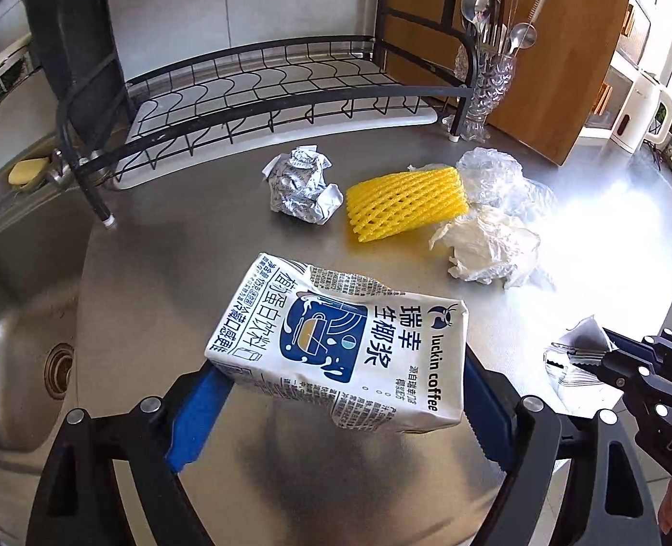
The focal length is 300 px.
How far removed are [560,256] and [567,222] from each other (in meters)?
0.067

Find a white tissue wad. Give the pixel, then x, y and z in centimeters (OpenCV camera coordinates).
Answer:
(483, 243), at (10.5, -2.0, 19.3)

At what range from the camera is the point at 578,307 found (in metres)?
0.201

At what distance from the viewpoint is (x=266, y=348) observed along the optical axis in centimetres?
9.4

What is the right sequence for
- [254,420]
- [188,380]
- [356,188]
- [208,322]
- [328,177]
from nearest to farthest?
[188,380]
[254,420]
[208,322]
[356,188]
[328,177]

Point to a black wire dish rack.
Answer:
(271, 89)

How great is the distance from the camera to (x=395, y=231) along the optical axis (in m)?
0.220

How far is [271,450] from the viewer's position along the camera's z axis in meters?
0.145

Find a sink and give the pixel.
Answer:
(15,301)

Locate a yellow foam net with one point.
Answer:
(406,202)

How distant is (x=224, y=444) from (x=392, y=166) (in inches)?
11.03

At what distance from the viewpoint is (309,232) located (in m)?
0.232

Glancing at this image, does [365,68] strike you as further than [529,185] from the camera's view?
Yes

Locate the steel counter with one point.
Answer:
[160, 224]

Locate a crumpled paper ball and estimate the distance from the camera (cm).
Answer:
(300, 185), 21.0 cm

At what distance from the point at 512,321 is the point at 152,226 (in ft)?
1.027

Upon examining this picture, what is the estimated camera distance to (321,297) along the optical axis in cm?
11.1

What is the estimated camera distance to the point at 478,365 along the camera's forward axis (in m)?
0.088

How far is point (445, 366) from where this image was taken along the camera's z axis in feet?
0.295

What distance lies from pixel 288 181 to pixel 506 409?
7.81 inches

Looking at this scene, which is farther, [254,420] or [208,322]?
[208,322]

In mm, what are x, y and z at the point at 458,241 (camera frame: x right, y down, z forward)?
(89, -22, 204)

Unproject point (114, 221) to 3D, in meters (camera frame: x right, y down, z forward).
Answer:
(-0.222, -0.049, 0.234)
